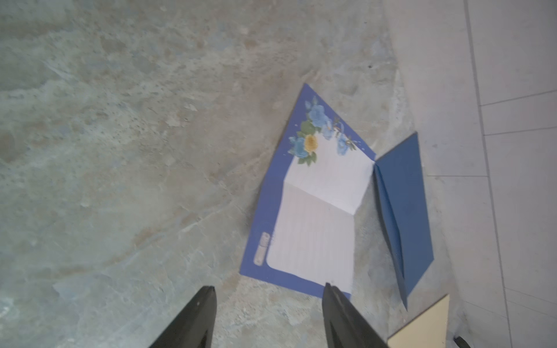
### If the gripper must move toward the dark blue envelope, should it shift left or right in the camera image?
Right.

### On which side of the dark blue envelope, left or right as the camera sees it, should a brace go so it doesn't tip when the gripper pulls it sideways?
Left.

